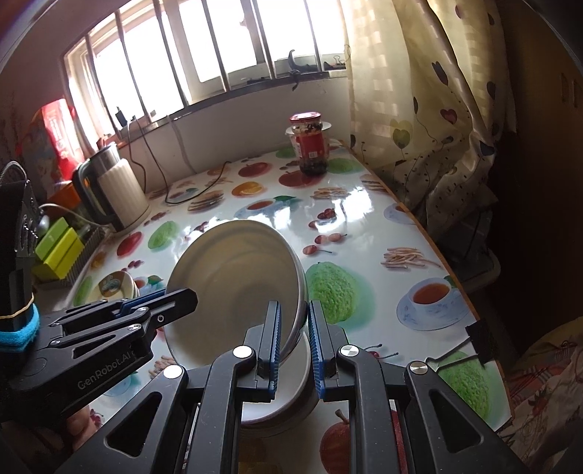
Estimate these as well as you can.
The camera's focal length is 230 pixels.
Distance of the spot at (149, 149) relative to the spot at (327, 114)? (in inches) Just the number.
23.3
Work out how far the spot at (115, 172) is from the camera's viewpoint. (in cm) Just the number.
42.8
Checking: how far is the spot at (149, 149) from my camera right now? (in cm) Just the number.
61.3
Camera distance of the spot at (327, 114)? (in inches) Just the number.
24.6
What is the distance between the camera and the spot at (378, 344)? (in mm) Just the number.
202
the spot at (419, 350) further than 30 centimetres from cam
No
